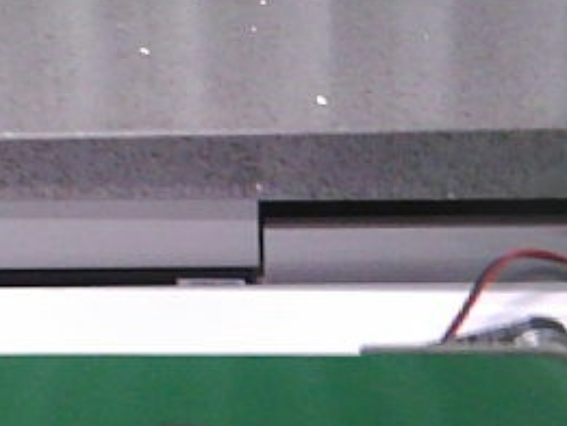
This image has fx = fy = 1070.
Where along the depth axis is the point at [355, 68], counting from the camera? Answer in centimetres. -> About 64.0 centimetres from the camera.
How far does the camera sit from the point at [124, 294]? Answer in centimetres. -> Roughly 58.3 centimetres from the viewpoint.
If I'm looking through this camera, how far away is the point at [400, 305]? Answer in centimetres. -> I'd estimate 57.5 centimetres.
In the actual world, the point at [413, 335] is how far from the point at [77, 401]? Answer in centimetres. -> About 22.3 centimetres, straight-line.
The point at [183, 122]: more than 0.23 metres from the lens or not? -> Yes.
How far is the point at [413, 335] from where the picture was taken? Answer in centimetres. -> Estimated at 54.7 centimetres.
